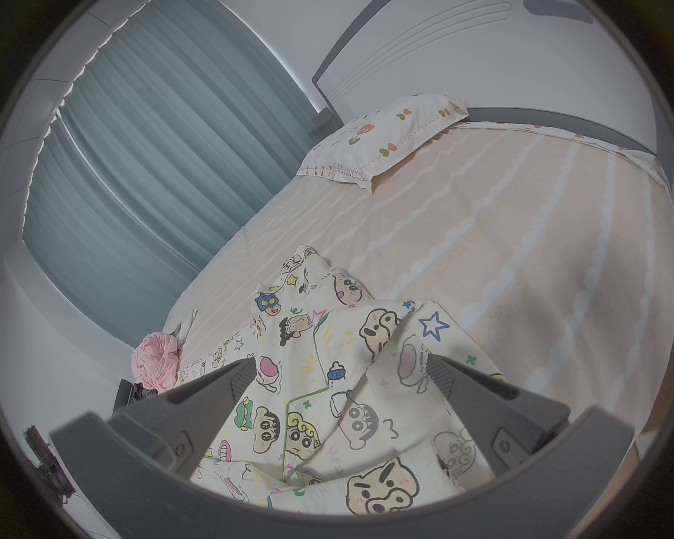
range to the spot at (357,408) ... 0.139 m
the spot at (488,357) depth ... 0.104 m
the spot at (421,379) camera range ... 0.125 m
